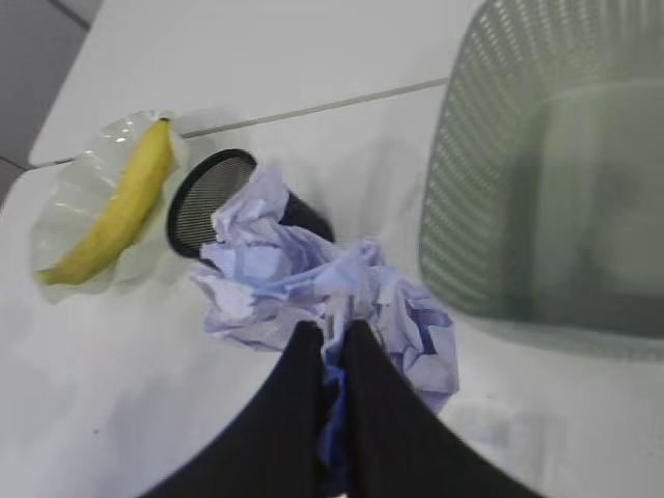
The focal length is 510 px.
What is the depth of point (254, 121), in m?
0.543
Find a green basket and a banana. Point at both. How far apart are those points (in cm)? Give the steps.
Green basket: pixel (540, 187), depth ≈ 33.3 cm
Banana: pixel (119, 208), depth ≈ 53.6 cm
Gap across the image ≈ 35.8 cm
Depth gap = 53.6 - 33.3 = 20.3 cm
Distance = √(gap across the image² + depth gap²) = √(35.8² + 20.3²) = 41.2 cm
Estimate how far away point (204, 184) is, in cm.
38.2
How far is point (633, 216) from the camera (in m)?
0.297
